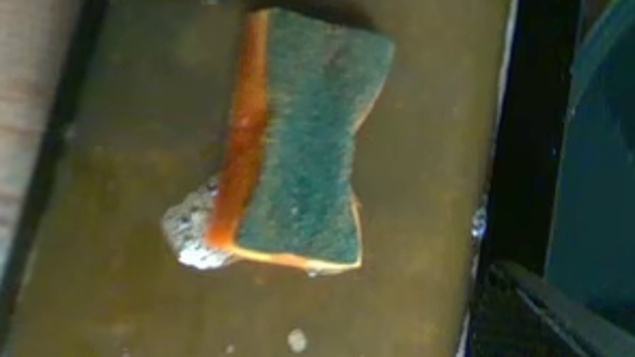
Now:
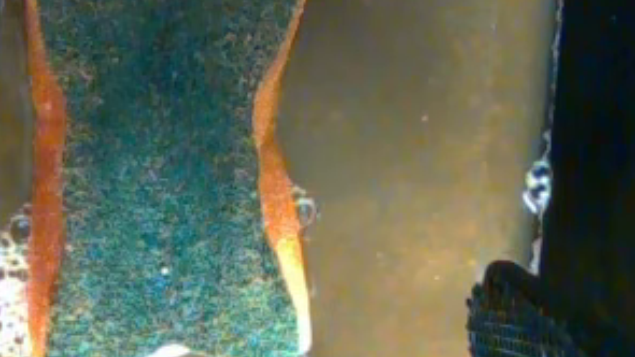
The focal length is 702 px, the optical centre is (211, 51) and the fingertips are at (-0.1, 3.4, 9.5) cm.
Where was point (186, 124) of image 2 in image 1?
[323, 132]
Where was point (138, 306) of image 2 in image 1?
[286, 217]
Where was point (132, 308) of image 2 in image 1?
[283, 218]
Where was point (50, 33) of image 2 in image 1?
[270, 76]
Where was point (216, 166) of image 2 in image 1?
[333, 156]
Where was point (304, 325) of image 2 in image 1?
[360, 249]
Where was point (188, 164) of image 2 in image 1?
[319, 153]
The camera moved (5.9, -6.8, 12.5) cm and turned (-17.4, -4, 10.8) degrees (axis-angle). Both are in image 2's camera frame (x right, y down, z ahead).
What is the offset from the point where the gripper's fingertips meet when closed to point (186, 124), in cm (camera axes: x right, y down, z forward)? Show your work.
In image 1: (323, 132)
Lens distortion: small
With the camera's turn undone = (323, 132) rotated by (17.4, 4, -10.8) degrees = (369, -110)
Shift in y = -110 - 124 = -234 px
Pixels from centre = -110 - 51 = -161 px
Depth = (focal length · move down - pixels from centre · move ahead) / shift = (702 · (-6.8) - (-161) · 12.5) / (-234) = (-4773.6 - (-2012.5)) / (-234) = -2761.1 / (-234) = 11.8 cm
Right of the camera = (x - centre x) · depth / focal length = (186 - 211) · 11.8 / 702 = -0.4 cm
Down from the camera = (y - centre y) · depth / focal length = (124 - 51) · 11.8 / 702 = 1.2 cm
From the fingertips = (right, down, depth) - fingertips = (-0.4, 1.2, 11.8) - (-0.1, 3.4, 9.5) = (-0.3, -2.2, 2.3) cm
Between the fingers? no
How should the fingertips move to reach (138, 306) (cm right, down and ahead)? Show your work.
In image 1: (286, 217)
Lens distortion: small
With the camera's turn undone = (286, 217) rotated by (17.4, 4, -10.8) degrees = (344, -19)
Shift in y = -19 - 306 = -325 px
Pixels from centre = -19 - 51 = -70 px
Depth = (focal length · move down - pixels from centre · move ahead) / shift = (702 · (-6.8) - (-70) · 12.5) / (-325) = (-4773.6 - (-875)) / (-325) = -3898.6 / (-325) = 12.0 cm
Right of the camera = (x - centre x) · depth / focal length = (138 - 211) · 12.0 / 702 = -1.2 cm
Down from the camera = (y - centre y) · depth / focal length = (306 - 51) · 12.0 / 702 = 4.4 cm
From the fingertips = (right, down, depth) - fingertips = (-1.2, 4.4, 12.0) - (-0.1, 3.4, 9.5) = (-1.1, 1.0, 2.5) cm
Between the fingers? no
